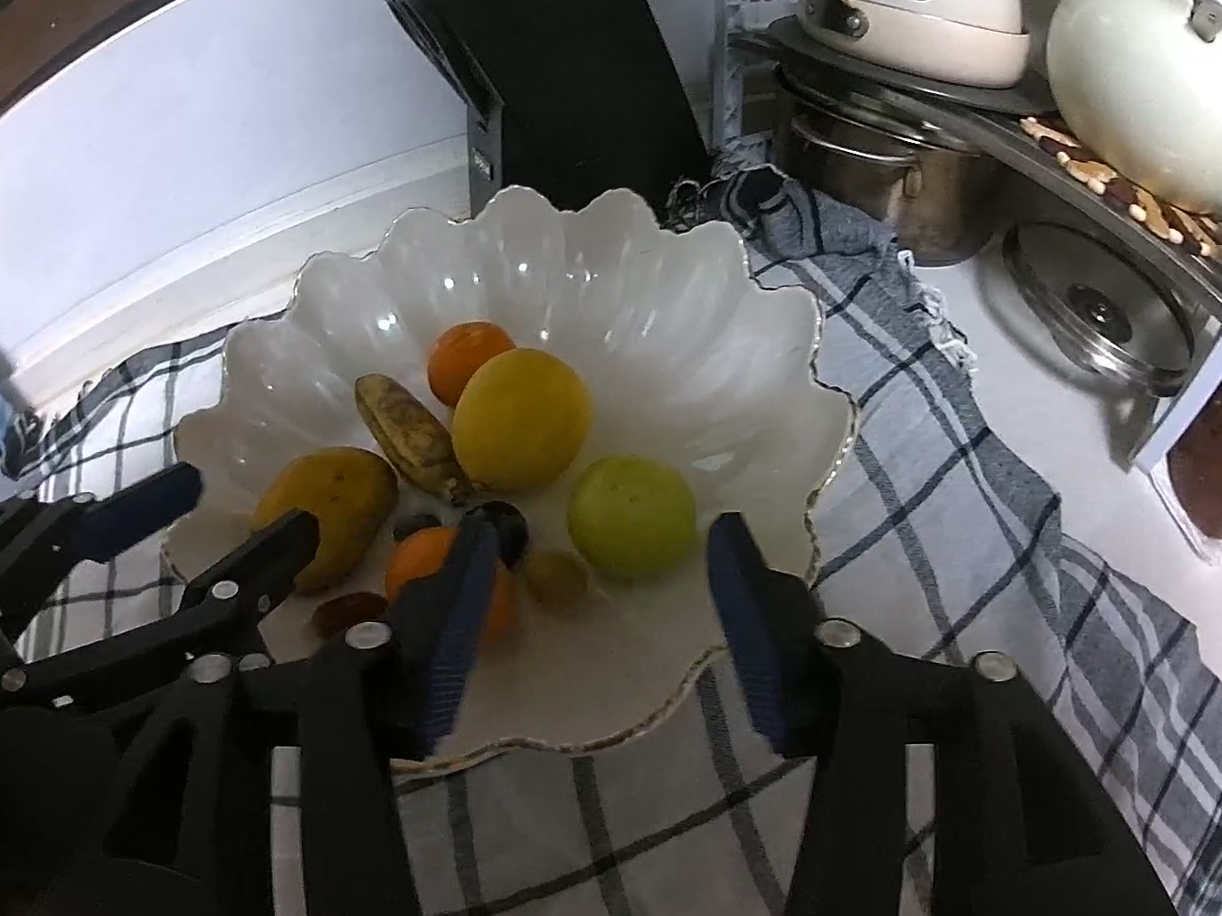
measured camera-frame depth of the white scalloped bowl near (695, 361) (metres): 0.268
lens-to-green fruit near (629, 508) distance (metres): 0.190
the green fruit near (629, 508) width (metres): 0.047
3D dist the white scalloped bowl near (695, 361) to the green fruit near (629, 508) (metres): 0.101
